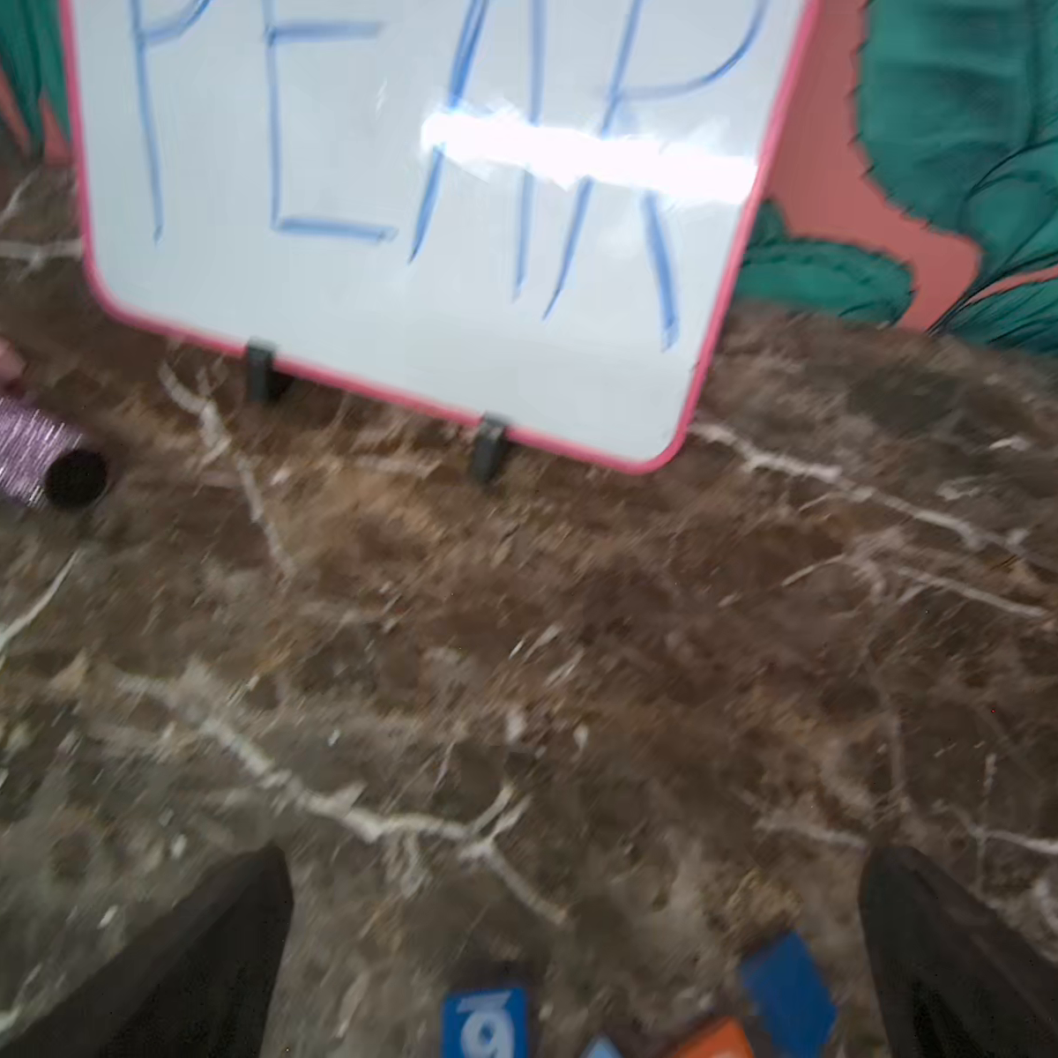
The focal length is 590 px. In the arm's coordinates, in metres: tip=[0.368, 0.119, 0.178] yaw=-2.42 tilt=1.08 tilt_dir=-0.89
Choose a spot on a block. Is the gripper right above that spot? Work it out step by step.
Block: pixel (782, 979)
Where the gripper would land: (532, 943)
Gap right in the image ~ 0.097 m
Gap up in the image ~ -0.009 m
Image right, in the arm's axes = (cos(yaw), sin(yaw)) = (cos(-2.42), sin(-2.42)) = (-0.751, -0.661)
Image up, in the arm's axes = (-sin(yaw), cos(yaw)) = (0.661, -0.751)
Move = gap right * image right + gap up * image up = 0.097 * (-0.751, -0.661) + (-0.009) * (0.661, -0.751) = (-0.079, -0.057) m
Goal = tip + move = (0.368, 0.119) + (-0.079, -0.057) = (0.289, 0.062) m
Length of the move = sqrt((-0.079)**2 + (-0.057)**2) = 0.097 m
Lined up (within 0.02 m)? 0.097 >= 0.02, so no
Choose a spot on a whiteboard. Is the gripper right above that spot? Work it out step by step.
Whiteboard: pixel (442, 196)
Where the gripper would land: (532, 943)
Gap right in the image ~ -0.060 m
Gap up in the image ~ 0.275 m
Image right, in the arm's axes = (cos(yaw), sin(yaw)) = (cos(-2.42), sin(-2.42)) = (-0.751, -0.661)
Image up, in the arm's axes = (-sin(yaw), cos(yaw)) = (0.661, -0.751)
Move = gap right * image right + gap up * image up = -0.060 * (-0.751, -0.661) + 0.275 * (0.661, -0.751) = (0.227, -0.167) m
Goal = tip + move = (0.368, 0.119) + (0.227, -0.167) = (0.595, -0.048) m
Length of the move = sqrt(0.227**2 + (-0.167)**2) = 0.282 m
Lined up (within 0.02 m)? 0.282 >= 0.02, so no
